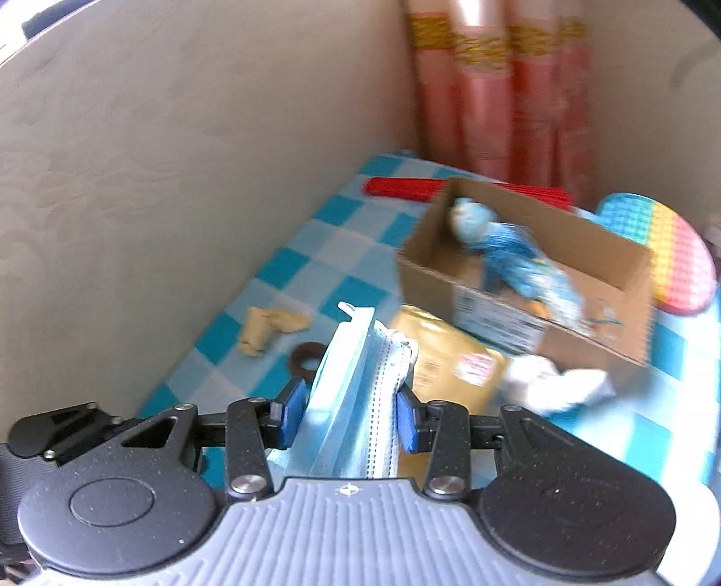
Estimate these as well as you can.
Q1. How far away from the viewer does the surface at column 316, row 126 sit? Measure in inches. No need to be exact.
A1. 15

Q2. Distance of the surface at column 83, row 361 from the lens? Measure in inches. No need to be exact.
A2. 10

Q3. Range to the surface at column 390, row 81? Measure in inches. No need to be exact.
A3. 17

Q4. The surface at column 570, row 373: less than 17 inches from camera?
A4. yes

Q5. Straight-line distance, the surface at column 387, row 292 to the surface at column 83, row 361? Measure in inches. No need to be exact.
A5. 13

